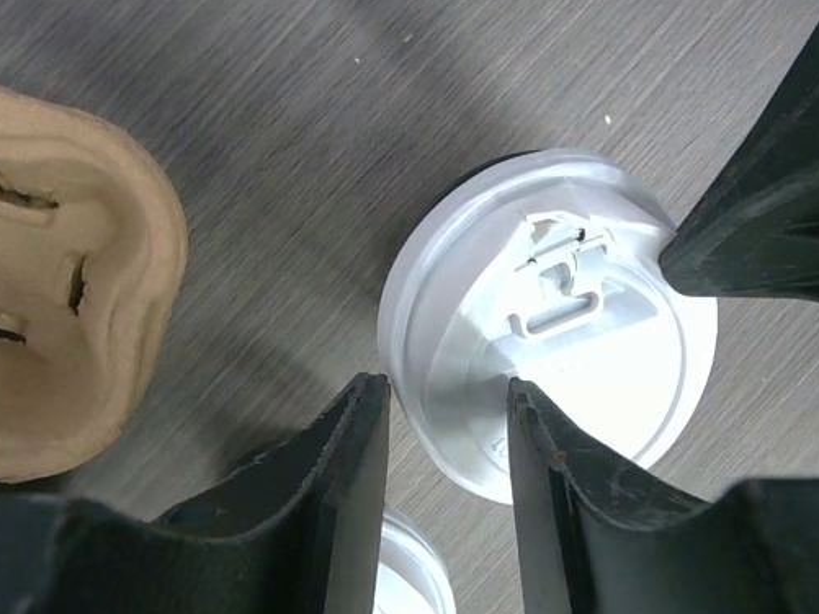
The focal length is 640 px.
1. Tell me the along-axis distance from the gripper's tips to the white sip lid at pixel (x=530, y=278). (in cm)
The white sip lid at pixel (x=530, y=278) is 1.6 cm ahead.
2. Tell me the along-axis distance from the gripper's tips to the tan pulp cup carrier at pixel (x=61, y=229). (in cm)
The tan pulp cup carrier at pixel (x=61, y=229) is 7.3 cm ahead.
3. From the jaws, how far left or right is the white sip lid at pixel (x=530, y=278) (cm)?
Close to 1.9 cm to the right.
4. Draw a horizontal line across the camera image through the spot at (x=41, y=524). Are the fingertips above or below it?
In the camera image, the fingertips are above the spot at (x=41, y=524).
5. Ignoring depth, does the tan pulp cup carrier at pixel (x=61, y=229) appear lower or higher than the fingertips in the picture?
The tan pulp cup carrier at pixel (x=61, y=229) is higher in the picture.
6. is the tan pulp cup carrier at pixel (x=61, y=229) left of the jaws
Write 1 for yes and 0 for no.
1
